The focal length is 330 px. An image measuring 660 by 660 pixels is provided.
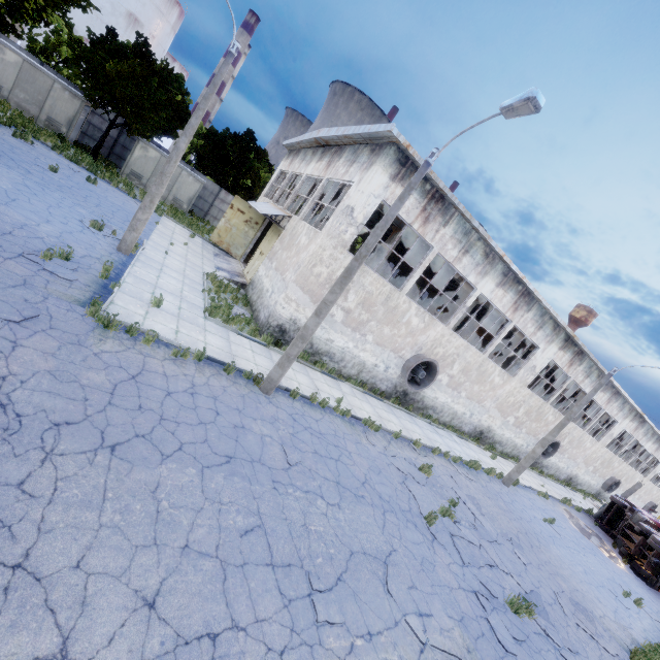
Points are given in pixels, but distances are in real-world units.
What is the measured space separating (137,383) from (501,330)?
1980 centimetres

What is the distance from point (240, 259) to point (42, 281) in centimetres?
1690

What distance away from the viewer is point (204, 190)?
31.8 metres

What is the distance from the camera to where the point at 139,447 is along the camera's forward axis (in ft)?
20.2

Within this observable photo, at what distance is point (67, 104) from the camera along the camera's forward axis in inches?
920

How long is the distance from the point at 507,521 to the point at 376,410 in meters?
7.42

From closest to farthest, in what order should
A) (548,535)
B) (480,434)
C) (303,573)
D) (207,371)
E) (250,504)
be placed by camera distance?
1. (303,573)
2. (250,504)
3. (207,371)
4. (548,535)
5. (480,434)

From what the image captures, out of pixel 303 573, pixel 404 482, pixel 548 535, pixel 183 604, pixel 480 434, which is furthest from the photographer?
pixel 480 434

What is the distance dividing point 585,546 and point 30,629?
25638 millimetres

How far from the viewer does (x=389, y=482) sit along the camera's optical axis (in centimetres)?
1102

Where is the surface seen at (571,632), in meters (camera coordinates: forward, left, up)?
(10.10, -7.40, -9.27)

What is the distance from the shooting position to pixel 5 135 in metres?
17.0

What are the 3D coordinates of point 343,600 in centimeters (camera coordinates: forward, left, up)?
(608, -26, -499)

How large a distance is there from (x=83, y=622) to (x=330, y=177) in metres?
17.8

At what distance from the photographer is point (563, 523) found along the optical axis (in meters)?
20.5

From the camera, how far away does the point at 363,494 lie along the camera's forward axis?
9.45 meters

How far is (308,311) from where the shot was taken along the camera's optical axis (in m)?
15.2

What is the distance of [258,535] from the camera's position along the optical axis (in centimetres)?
612

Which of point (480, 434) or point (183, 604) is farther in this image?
point (480, 434)

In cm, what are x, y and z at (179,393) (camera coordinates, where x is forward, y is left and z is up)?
(820, 373, -158)

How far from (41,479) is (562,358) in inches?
1108

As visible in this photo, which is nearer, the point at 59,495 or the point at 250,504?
the point at 59,495

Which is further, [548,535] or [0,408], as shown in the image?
[548,535]
